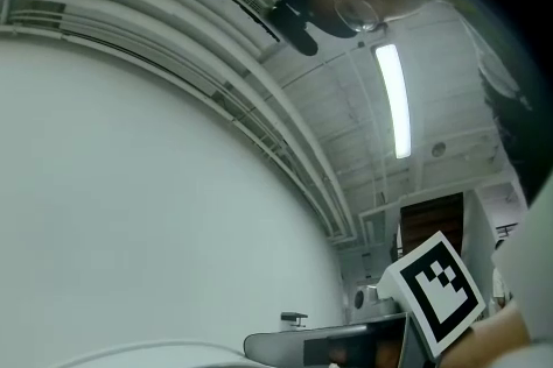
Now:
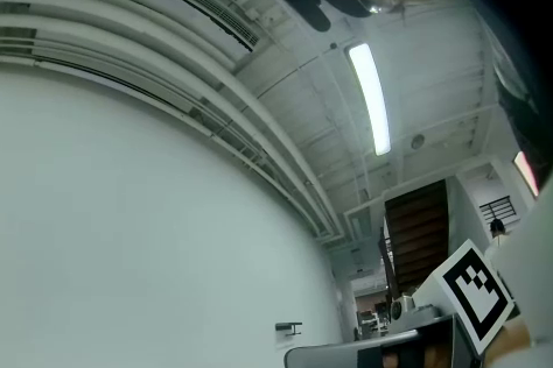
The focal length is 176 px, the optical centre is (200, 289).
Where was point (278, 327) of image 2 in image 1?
[283, 317]
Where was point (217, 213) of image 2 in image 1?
[233, 195]
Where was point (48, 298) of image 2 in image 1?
[57, 253]
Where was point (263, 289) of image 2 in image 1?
[272, 277]
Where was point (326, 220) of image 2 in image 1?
[340, 220]
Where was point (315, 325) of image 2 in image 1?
[320, 321]
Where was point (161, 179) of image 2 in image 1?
[180, 155]
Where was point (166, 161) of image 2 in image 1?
[186, 139]
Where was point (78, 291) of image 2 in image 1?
[88, 250]
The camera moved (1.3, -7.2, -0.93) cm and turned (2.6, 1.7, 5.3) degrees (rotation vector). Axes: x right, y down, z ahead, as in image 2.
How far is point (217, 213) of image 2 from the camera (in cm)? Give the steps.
Same point in image 1: (233, 195)
Lens distortion: too large to triangulate
Estimated depth ≈ 102.8 cm
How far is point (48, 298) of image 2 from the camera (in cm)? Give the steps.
Same point in image 1: (57, 253)
Lens distortion: too large to triangulate
Estimated depth ≈ 41.6 cm
